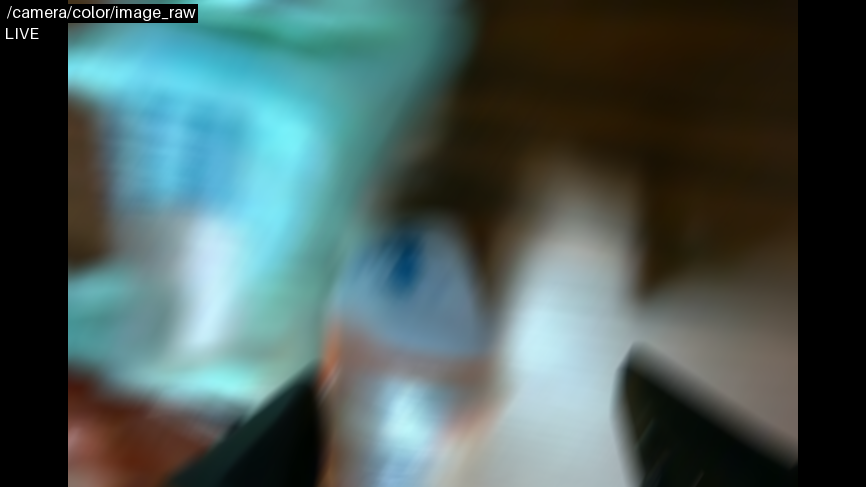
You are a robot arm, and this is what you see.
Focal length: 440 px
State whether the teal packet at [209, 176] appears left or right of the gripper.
left
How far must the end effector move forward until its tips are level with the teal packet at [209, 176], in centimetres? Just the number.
3
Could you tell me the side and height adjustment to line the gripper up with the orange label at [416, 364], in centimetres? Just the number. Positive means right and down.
(-1, +0)
